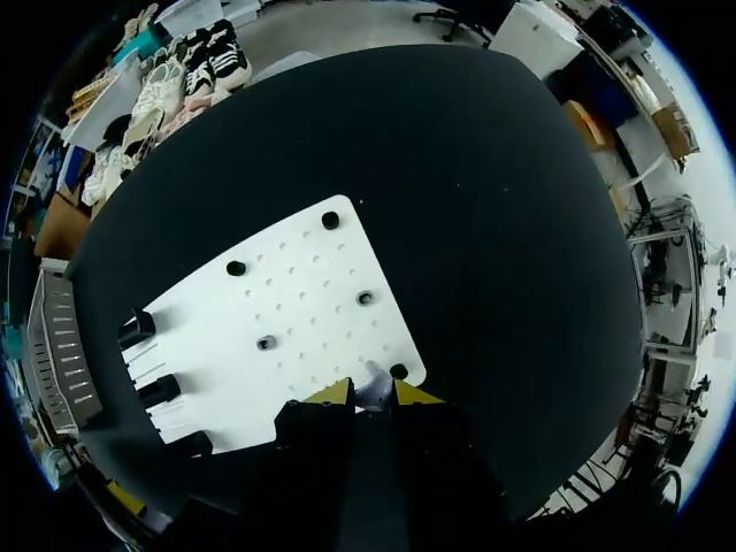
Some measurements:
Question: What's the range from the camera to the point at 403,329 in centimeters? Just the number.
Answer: 17.7

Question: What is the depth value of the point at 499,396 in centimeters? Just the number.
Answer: 19.1

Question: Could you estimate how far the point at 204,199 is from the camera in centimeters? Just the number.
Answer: 17.3

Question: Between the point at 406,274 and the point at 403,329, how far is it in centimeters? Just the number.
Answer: 4.2

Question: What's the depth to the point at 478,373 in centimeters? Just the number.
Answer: 18.9

